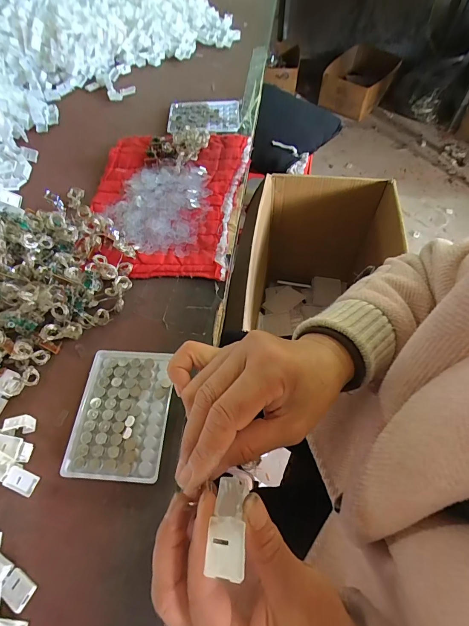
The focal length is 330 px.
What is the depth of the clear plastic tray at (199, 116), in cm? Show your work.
Endpoints: (168, 119), (240, 116)
Real size ≈ 13.4 cm
Size in the image = √((240 - 168)² + (119 - 116)²) = 72 px
Distance = focal length · real size / size in the image = 330 · 13.4 / 72 = 61.4 cm
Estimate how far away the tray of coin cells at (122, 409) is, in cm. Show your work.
Endpoints: (115, 351), (115, 481)
Real size ≈ 13.5 cm
Size in the image = 481 - 351 = 130 px
Distance = focal length · real size / size in the image = 330 · 13.5 / 130 = 34.3 cm
